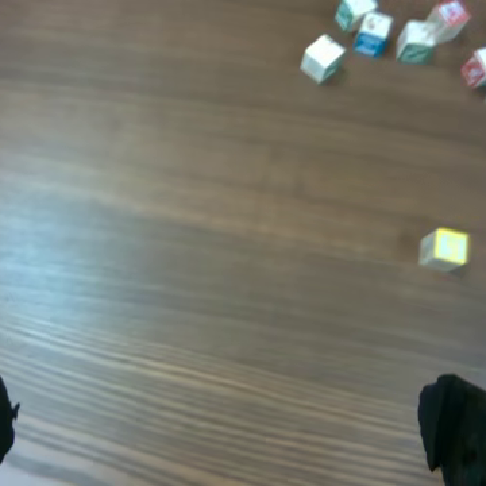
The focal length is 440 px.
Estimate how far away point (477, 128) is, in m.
0.48
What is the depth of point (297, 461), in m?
0.37
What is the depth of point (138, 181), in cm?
44.8
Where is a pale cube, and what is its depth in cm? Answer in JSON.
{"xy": [323, 54], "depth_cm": 46.8}
